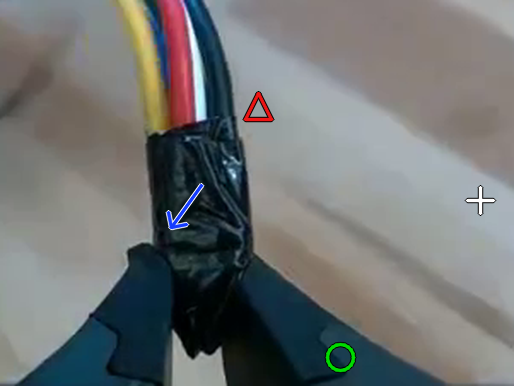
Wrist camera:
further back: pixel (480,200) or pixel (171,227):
pixel (480,200)
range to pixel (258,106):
221 mm
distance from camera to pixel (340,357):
67 mm
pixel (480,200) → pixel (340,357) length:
157 mm
